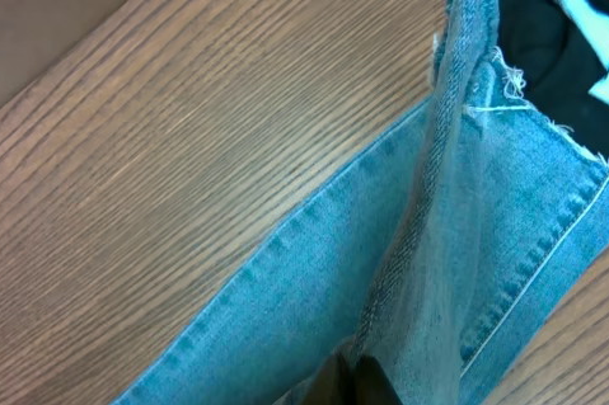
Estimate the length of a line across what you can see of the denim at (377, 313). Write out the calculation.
Physical span ~ 15.9 cm
Edges: (278, 227), (481, 402)
Span in pixels = sqrt((481 - 278)**2 + (402 - 227)**2) = 268 px
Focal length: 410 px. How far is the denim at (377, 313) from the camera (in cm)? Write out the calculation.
Depth = focal length * physical span / span in pixels = 410 * 15.9 / 268 = 24.3 cm
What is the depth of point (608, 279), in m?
0.237
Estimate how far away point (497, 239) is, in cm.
23.7
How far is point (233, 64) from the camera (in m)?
0.252
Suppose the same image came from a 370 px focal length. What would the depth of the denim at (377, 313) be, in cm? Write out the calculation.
Depth = focal length * physical span / span in pixels = 370 * 15.9 / 268 = 22.0 cm
